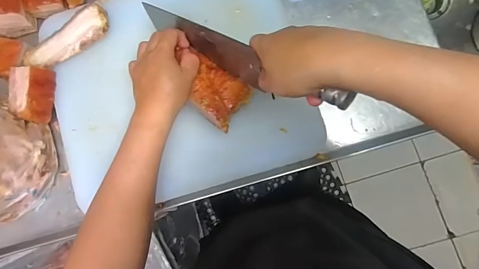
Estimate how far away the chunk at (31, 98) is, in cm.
50.4
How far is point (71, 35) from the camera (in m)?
0.499
